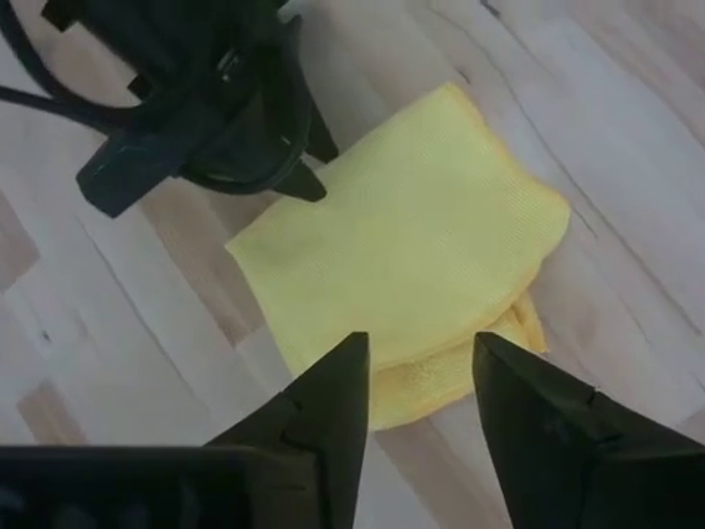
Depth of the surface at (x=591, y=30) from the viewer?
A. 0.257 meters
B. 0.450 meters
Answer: A
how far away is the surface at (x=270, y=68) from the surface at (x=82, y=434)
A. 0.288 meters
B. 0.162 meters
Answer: A
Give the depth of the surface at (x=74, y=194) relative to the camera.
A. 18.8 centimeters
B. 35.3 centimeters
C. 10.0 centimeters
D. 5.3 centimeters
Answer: B
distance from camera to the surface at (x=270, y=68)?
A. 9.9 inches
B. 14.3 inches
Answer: A
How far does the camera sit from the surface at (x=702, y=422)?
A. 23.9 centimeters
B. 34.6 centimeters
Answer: A
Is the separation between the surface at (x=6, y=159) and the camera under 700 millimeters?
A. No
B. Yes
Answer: B
